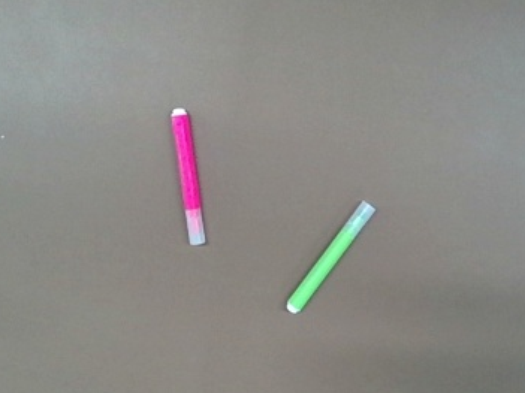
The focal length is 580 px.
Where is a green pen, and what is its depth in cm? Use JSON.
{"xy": [352, 229], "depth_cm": 56.6}
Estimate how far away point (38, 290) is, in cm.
59.3
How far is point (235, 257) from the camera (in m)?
0.582
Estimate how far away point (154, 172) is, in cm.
57.0
